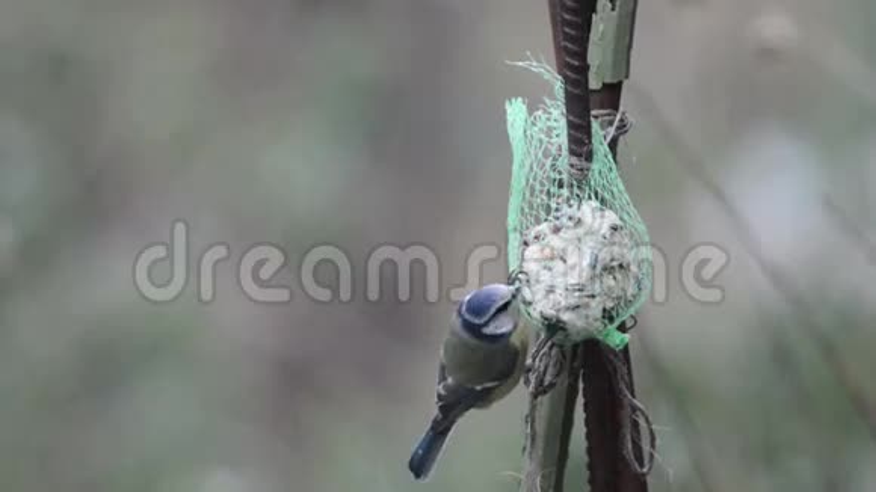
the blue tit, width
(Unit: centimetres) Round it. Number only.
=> 4
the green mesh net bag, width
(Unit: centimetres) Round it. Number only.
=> 6
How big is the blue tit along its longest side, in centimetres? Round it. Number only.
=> 12
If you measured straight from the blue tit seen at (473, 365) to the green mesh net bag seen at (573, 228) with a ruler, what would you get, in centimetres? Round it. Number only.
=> 13
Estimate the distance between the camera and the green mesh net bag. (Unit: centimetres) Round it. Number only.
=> 84
